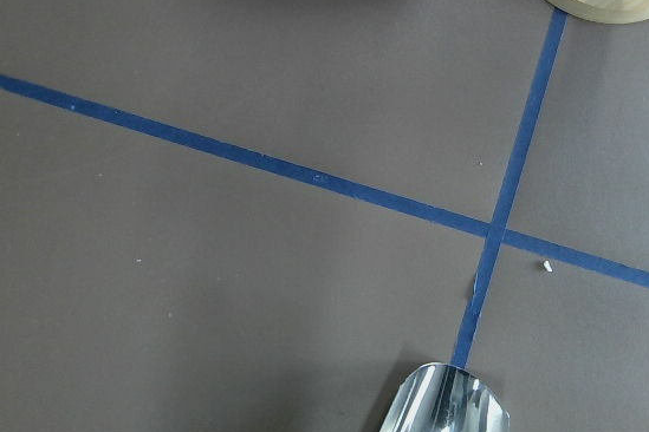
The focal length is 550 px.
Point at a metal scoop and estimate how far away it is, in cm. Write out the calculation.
Position in the image: (442, 406)
Edge pixels: (391, 404), (499, 404)
Span in the image = 499 - 391 = 108 px
True span: about 6.7 cm
Depth = focal length * true span / span in the image = 550 * 6.7 / 108 = 34.1 cm
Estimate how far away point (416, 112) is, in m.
0.36
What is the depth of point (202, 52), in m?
0.36
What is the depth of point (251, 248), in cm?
35.1
